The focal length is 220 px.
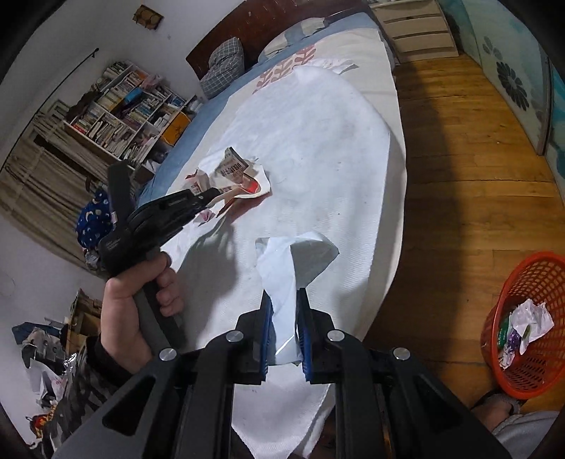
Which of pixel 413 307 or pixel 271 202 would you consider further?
pixel 413 307

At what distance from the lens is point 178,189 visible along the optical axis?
0.728 metres

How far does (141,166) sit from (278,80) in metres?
2.009

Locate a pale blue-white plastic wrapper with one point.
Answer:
[292,261]

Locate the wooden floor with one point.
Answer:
(465, 148)

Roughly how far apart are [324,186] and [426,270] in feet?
1.734

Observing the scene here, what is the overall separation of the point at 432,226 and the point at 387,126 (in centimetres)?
51.8

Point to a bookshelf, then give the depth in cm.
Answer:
(130, 105), 180.6 cm

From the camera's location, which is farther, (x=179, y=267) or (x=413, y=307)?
(x=413, y=307)

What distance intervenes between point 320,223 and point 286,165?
12.4 cm

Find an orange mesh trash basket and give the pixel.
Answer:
(526, 317)

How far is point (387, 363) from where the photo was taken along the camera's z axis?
64mm

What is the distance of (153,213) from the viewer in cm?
18.0

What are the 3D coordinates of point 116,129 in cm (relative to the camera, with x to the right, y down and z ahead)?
(-196.6, -132.0, 171.8)

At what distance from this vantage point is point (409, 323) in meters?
0.531

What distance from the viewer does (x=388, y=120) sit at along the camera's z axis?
0.845 feet

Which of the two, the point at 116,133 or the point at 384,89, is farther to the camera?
the point at 116,133

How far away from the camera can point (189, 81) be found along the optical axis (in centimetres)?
204.0

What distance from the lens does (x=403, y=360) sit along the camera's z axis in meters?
0.060

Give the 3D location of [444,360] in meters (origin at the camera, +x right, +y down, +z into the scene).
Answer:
(0.441, 0.324, 0.408)

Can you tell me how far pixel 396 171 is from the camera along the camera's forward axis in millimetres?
210
